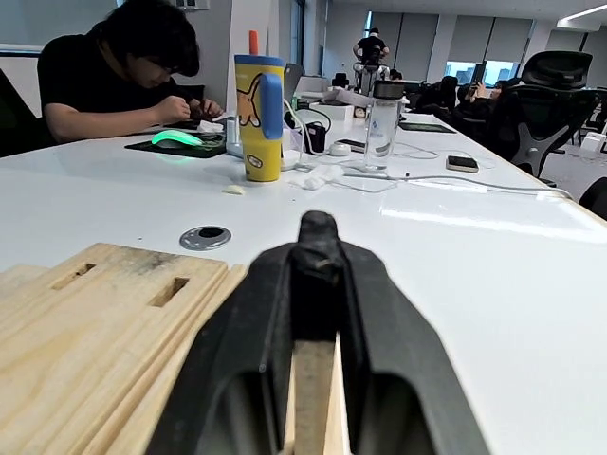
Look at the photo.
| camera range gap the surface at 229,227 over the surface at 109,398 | 23.4cm |
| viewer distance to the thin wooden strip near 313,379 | 9.0cm |
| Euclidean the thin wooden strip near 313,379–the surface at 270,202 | 39.6cm |
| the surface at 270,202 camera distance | 46.6cm |
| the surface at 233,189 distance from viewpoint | 50.3cm |
